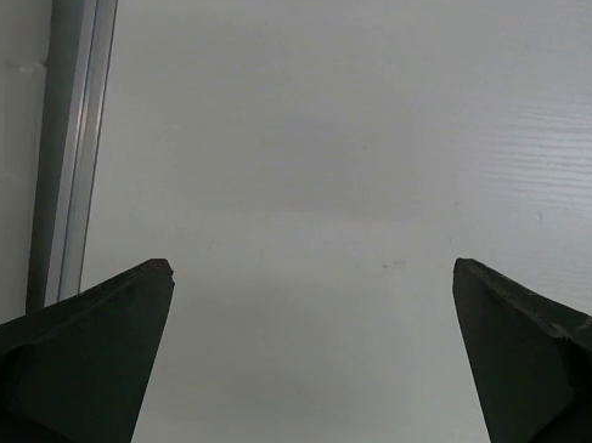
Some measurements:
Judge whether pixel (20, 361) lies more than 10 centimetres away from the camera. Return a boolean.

false

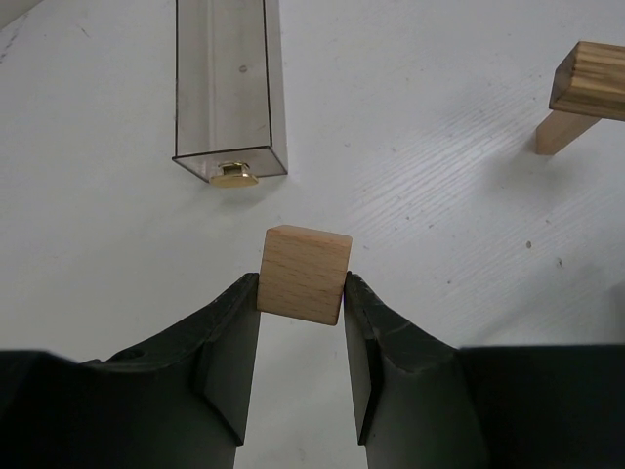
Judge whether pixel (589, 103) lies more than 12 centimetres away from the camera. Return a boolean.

true

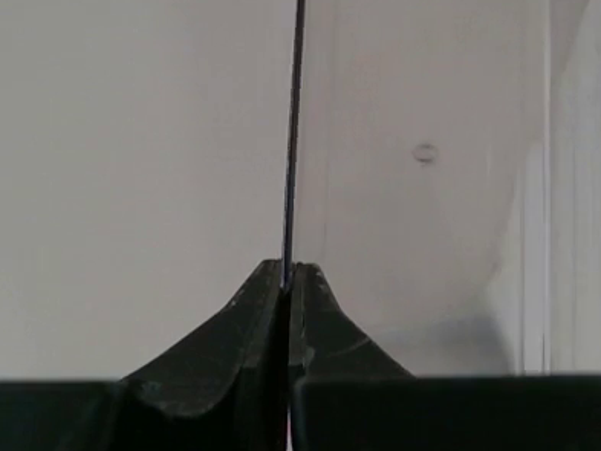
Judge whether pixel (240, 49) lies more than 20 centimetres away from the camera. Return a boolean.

true

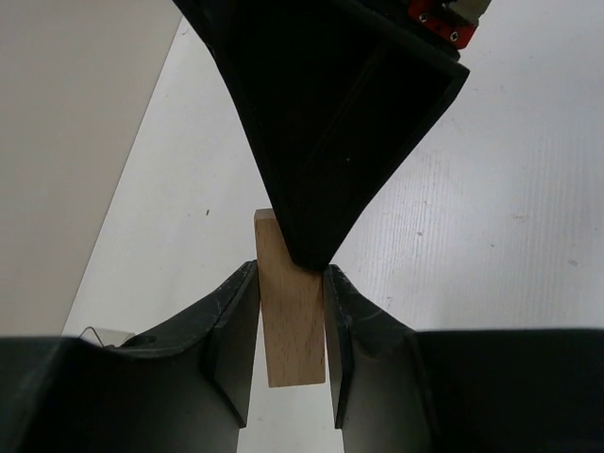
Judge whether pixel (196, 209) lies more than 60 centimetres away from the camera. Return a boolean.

false

